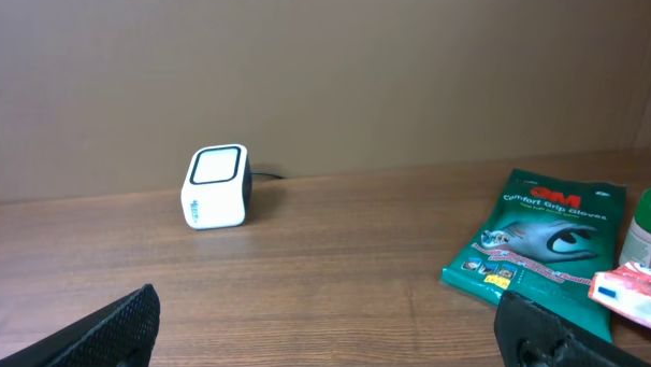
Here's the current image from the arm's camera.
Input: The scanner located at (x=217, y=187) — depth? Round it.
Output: 50 cm.
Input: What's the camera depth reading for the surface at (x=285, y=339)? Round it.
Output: 32 cm.
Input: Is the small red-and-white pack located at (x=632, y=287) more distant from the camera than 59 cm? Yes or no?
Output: No.
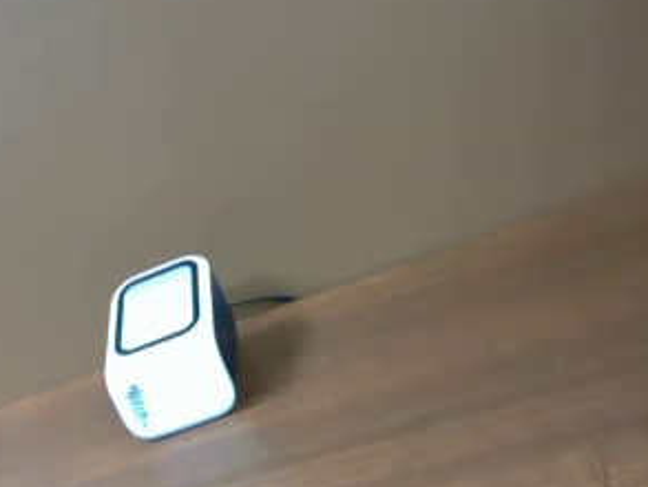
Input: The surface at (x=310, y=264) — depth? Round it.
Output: 64 cm.
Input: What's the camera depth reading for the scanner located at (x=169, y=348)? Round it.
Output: 51 cm.
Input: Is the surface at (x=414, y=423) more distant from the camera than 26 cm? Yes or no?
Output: Yes.
